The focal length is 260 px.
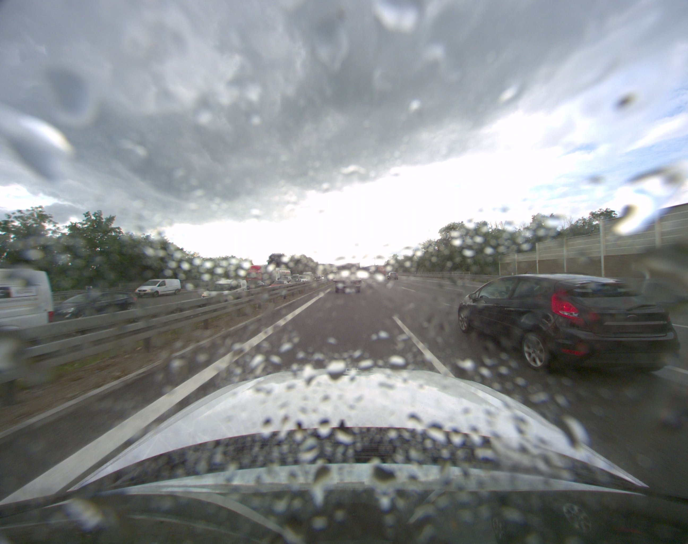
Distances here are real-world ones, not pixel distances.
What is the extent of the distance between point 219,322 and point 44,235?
55376 millimetres

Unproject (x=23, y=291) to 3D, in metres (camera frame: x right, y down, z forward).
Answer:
(-9.30, 0.58, 7.36)

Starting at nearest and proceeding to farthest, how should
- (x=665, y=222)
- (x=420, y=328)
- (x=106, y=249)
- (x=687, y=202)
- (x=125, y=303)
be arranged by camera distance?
(x=420, y=328) < (x=125, y=303) < (x=687, y=202) < (x=665, y=222) < (x=106, y=249)

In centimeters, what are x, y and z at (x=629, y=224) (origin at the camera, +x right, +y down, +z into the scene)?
(2231, -363, 2045)

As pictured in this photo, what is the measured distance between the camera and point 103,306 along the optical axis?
13828mm

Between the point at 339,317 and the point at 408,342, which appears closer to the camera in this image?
the point at 408,342

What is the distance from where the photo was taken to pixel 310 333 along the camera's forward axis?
6.48 metres

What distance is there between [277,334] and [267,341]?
0.59 metres

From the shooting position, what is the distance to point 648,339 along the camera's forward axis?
94.1 inches

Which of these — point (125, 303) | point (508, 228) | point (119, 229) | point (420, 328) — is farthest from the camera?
point (508, 228)

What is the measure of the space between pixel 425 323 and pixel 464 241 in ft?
241

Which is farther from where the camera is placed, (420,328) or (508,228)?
(508,228)

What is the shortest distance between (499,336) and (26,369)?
22.2 feet

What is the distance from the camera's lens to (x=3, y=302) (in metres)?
6.84

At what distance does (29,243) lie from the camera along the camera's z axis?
113 ft

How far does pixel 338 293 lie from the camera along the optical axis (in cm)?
1762

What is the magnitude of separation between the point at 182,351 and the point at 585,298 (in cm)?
653

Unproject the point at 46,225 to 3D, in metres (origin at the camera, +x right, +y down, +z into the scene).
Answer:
(-45.26, -6.66, 38.60)

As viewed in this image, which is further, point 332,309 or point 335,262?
point 335,262

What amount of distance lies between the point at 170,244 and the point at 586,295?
6782 centimetres

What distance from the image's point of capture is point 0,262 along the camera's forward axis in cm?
3503

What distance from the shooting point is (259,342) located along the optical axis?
5746 millimetres

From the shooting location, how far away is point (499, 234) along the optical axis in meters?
67.6
